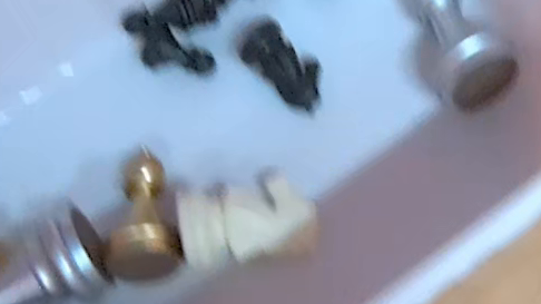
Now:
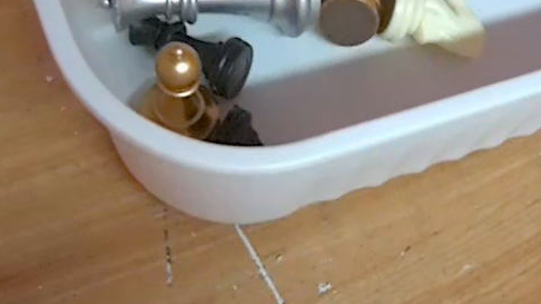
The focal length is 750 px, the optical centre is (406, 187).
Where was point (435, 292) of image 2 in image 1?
out of view
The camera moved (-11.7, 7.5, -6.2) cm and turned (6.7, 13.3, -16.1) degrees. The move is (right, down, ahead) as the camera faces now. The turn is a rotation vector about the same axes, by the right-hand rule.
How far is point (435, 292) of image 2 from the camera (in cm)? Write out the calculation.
Match in image 1: out of view, so can't triangulate
Depth by eye: about 24.9 cm
